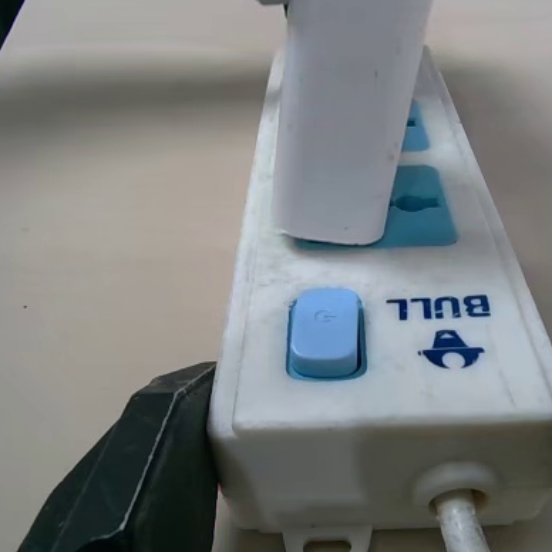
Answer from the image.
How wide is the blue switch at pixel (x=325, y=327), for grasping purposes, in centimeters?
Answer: 1.1
